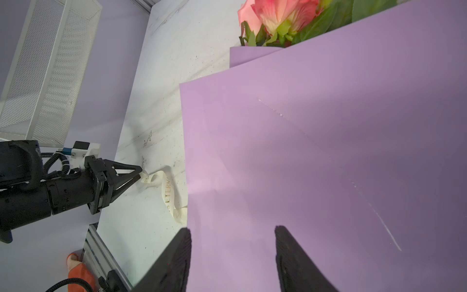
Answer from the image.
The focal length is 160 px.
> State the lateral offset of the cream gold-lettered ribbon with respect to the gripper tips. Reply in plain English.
About 157 mm left, I think.
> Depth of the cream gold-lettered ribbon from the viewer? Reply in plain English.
364 mm or so.
